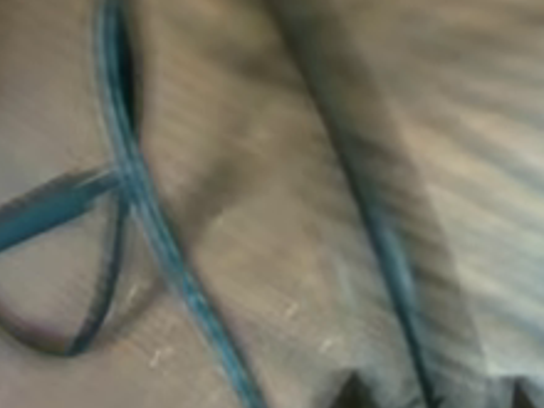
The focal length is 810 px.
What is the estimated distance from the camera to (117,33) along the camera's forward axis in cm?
24.5

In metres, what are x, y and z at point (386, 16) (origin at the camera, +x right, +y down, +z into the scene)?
(0.028, -0.046, 0.192)

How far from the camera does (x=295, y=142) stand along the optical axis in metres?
0.21

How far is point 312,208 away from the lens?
208mm

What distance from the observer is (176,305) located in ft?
0.78

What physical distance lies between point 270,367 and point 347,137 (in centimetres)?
6.4

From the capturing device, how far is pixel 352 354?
203 millimetres

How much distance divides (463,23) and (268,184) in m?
0.07

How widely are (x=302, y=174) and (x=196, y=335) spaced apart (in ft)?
0.18

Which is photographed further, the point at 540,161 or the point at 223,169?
the point at 223,169

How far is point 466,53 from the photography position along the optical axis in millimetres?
180

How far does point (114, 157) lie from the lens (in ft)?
0.81

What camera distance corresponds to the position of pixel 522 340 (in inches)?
6.95

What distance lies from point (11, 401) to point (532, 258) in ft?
0.58

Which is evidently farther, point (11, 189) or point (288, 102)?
point (11, 189)

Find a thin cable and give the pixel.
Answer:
[384,248]

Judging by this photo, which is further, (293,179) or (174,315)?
(174,315)

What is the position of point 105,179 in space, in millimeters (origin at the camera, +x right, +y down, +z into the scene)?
(-47, -8, 251)
